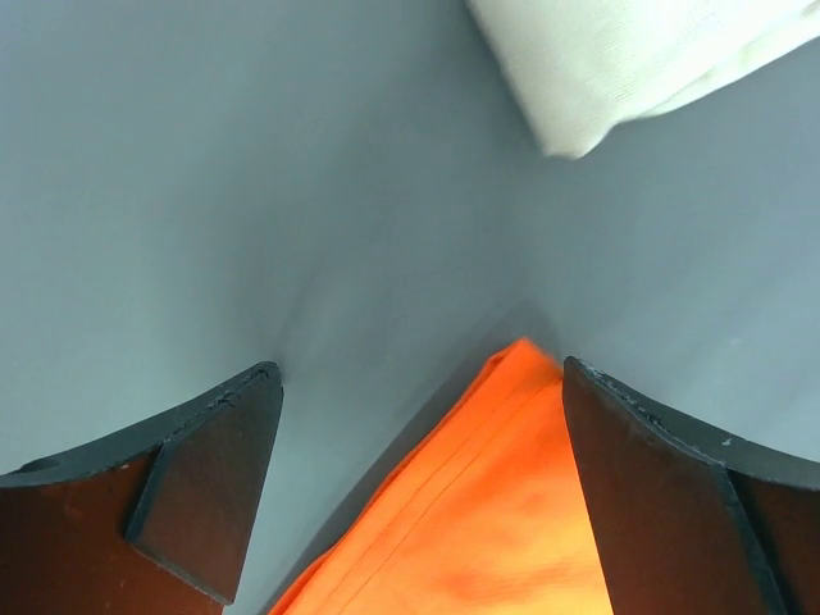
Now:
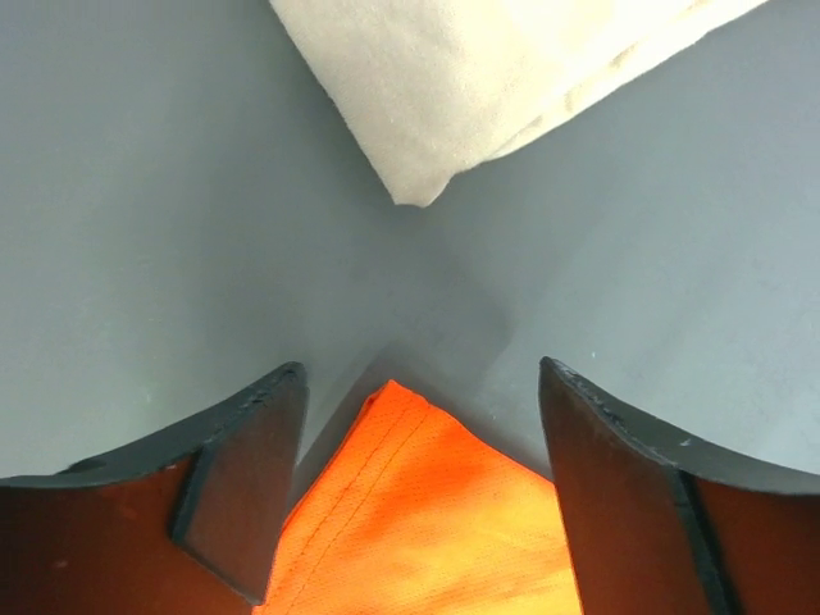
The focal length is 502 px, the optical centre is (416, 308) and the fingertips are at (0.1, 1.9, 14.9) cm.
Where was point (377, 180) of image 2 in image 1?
[528, 131]
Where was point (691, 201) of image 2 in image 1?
out of view
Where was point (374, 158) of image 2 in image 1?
[530, 104]
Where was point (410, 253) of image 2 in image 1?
[554, 210]
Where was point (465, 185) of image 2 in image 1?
[624, 142]
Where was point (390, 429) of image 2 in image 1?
[510, 391]
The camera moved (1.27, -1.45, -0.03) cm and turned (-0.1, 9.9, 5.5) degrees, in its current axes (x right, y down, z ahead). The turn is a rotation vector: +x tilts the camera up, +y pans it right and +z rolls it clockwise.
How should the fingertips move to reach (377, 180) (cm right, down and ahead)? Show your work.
In image 1: (528, 131)
Lens distortion: small
With the camera's turn undone = (528, 131) rotated by (0.1, -9.9, -5.5) degrees = (423, 128)
Shift in y = 128 - 180 = -52 px
Pixels from centre = 128 - 308 = -180 px
Depth = (focal length · move down - pixels from centre · move ahead) / shift = (502 · (-1.45) - (-180) · (-0.03)) / (-52) = (-727.9 - 5.4) / (-52) = -733.3 / (-52) = 14.1 cm
Right of the camera = (x - centre x) · depth / focal length = (377 - 416) · 14.1 / 502 = -1.1 cm
Down from the camera = (y - centre y) · depth / focal length = (180 - 308) · 14.1 / 502 = -3.6 cm
From the fingertips = (right, down, depth) - fingertips = (-1.1, -3.6, 14.1) - (0.1, 1.9, 14.9) = (-1.2, -5.5, -0.8) cm
Between the fingers? no
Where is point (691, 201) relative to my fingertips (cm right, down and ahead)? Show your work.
In image 1: out of view, so can't triangulate
Depth by eye ≈ 16.9 cm
Right of the camera = (x - centre x) · depth / focal length = (691 - 416) · 16.9 / 502 = 9.3 cm
Down from the camera = (y - centre y) · depth / focal length = (201 - 308) · 16.9 / 502 = -3.6 cm
From the fingertips = (right, down, depth) - fingertips = (9.3, -3.6, 16.9) - (0.1, 1.9, 14.9) = (9.2, -5.5, 2.0) cm
Between the fingers? no
